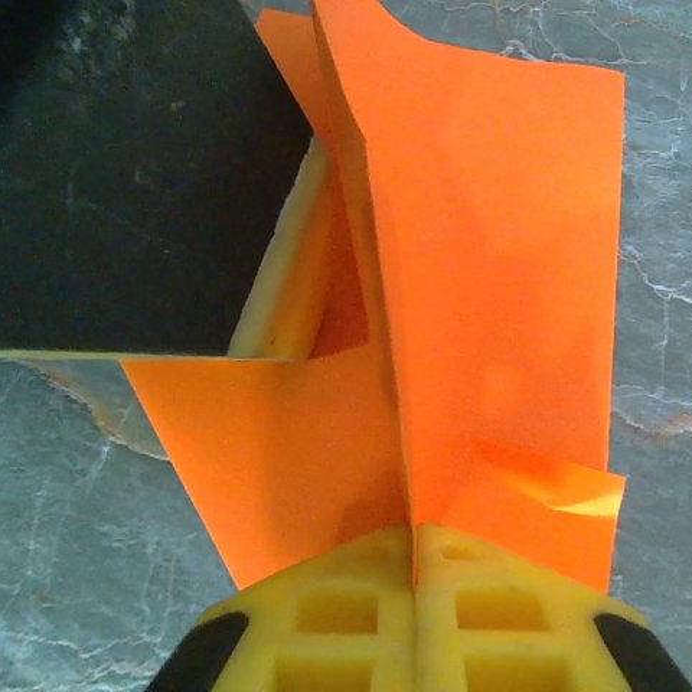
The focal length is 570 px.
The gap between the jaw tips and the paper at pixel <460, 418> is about 1 inch.
